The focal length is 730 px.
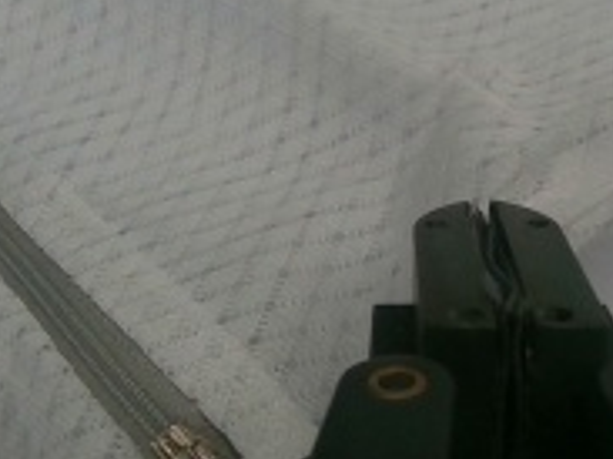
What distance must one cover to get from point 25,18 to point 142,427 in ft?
0.372

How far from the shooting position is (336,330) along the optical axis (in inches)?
5.43

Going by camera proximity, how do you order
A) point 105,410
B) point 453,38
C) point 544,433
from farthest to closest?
point 453,38, point 105,410, point 544,433

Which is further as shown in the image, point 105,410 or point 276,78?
point 276,78

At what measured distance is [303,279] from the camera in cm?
14.6

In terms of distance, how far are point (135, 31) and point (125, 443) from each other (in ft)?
0.340

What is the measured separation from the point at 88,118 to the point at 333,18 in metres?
0.061

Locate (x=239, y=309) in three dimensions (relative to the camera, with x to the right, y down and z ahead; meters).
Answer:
(-0.012, 0.015, 0.142)

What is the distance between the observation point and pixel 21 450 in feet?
0.414

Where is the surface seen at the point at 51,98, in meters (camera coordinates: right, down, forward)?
(-0.058, -0.031, 0.180)

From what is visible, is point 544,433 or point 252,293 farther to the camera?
point 252,293

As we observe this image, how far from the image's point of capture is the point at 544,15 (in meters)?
0.173

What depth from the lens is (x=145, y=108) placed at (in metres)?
0.176

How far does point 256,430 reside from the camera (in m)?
0.119

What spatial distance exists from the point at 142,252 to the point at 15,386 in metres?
0.034

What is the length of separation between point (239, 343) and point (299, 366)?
0.038 feet

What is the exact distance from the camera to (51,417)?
12.7 cm

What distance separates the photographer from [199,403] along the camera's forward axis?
0.123m

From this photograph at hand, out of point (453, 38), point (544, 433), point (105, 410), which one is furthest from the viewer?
point (453, 38)

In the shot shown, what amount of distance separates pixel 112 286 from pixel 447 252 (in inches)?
2.92

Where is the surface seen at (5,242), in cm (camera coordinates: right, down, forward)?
(-5.9, 0.3, 15.5)

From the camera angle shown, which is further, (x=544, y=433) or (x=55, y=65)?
(x=55, y=65)

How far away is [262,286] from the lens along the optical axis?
0.478 ft
